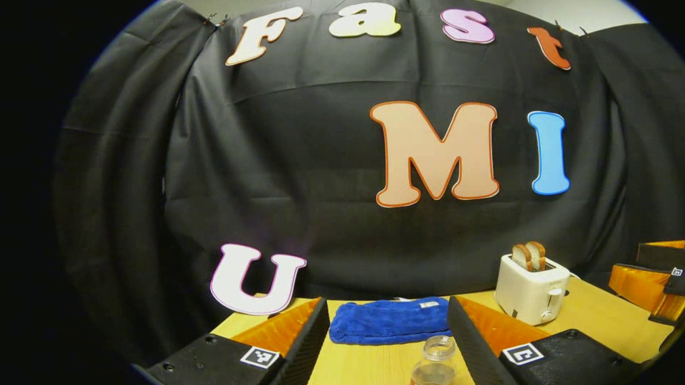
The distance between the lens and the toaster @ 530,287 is 33.4 centimetres.
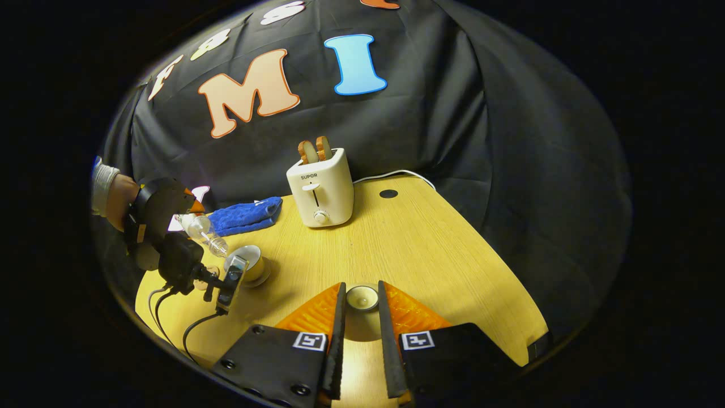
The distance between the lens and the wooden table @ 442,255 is 28.9 centimetres.
